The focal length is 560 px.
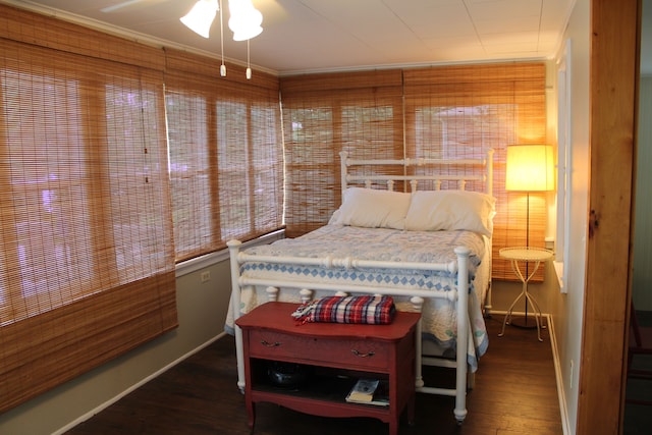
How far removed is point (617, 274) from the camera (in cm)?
198

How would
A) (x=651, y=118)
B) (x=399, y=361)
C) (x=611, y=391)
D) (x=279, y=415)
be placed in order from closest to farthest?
(x=611, y=391), (x=399, y=361), (x=279, y=415), (x=651, y=118)

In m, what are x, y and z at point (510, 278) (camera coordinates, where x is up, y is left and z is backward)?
(-0.53, -1.59, -4.79)

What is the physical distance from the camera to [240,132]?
4.65m

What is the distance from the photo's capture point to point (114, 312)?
10.8ft

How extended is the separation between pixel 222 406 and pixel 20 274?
1311 mm

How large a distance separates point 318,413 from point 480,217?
212 centimetres

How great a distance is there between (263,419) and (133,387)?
952 millimetres

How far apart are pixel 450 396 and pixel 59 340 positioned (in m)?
2.20

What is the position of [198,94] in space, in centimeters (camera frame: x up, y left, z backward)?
(90, 93, -406)

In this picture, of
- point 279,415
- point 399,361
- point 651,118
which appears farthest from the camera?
point 651,118

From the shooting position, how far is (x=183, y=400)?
3311 millimetres

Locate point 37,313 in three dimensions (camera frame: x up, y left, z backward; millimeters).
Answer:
(-484, 1460, -2809)

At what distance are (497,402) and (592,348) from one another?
1.30 meters

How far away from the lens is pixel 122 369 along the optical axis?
3.41 m

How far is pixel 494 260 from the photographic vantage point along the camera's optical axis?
4.83 m

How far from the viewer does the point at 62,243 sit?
9.71 ft

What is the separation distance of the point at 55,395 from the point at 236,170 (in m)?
2.23

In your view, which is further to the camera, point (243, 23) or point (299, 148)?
point (299, 148)

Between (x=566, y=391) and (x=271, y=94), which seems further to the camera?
(x=271, y=94)

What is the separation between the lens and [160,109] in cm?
366

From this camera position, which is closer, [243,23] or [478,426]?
[243,23]

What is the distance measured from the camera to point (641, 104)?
477cm
